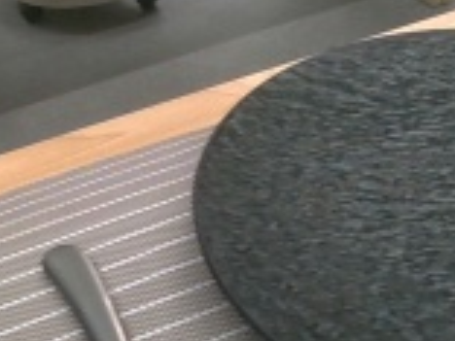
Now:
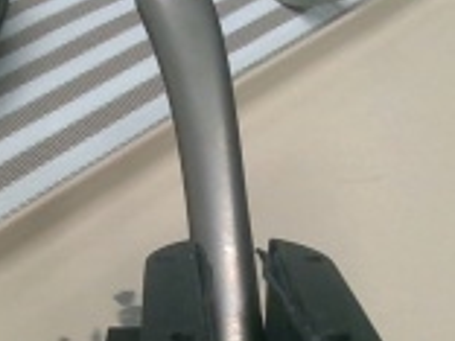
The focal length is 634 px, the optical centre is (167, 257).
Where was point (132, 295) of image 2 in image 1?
out of view
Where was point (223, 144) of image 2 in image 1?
out of view
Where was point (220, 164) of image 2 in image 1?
out of view
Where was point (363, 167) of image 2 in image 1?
out of view
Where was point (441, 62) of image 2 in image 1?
out of view
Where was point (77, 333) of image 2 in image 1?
out of view
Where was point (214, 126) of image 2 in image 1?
out of view
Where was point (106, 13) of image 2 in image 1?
out of view
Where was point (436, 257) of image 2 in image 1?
out of view
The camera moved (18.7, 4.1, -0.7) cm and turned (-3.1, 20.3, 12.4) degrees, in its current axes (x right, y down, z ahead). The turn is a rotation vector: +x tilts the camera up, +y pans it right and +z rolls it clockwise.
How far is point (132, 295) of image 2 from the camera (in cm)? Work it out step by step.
Same point in image 1: out of view, so can't triangulate
Estimated depth ≈ 19.2 cm
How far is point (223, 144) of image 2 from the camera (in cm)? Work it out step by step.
Same point in image 1: out of view, so can't triangulate
Estimated depth ≈ 10.8 cm
